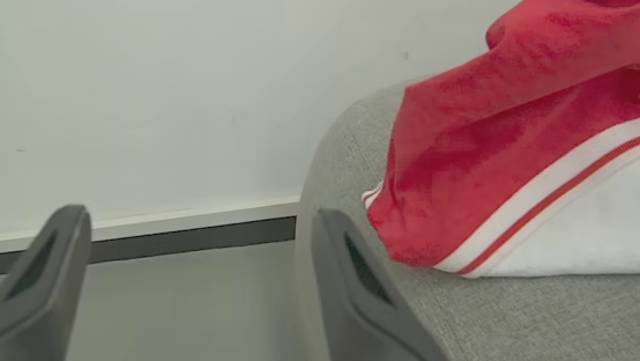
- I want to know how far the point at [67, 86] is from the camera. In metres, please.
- Roughly 0.616 m.
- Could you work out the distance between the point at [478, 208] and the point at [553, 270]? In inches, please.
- ~1.6 in
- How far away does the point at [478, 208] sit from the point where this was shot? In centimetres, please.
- It's 26.9 cm away.
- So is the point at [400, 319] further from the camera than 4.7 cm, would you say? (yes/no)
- Yes
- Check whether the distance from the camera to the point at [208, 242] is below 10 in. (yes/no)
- No
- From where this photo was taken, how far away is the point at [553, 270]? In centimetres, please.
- The depth is 26.2 cm.
